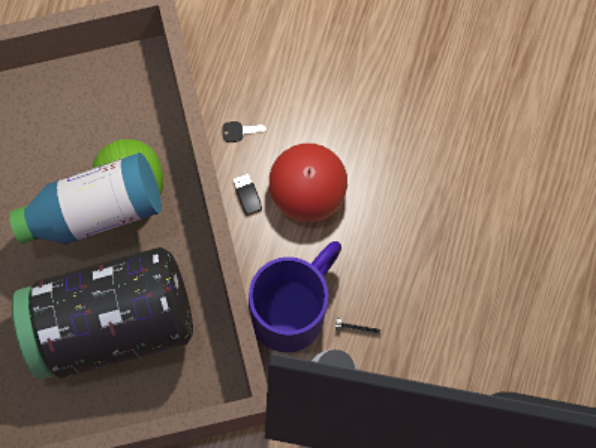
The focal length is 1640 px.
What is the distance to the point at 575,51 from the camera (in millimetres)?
1502

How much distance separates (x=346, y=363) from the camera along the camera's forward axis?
129.8cm

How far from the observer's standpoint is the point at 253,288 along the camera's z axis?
1.362 m

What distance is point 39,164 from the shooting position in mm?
1459

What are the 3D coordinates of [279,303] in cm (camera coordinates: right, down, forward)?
(-1.6, 6.9, 143.2)

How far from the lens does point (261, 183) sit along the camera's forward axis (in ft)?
4.800

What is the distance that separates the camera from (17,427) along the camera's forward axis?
4.591 feet

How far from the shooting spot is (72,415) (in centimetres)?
140.3

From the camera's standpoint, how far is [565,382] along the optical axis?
142.5 centimetres

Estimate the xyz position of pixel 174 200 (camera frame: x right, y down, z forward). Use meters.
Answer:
(-0.110, -0.021, 1.454)
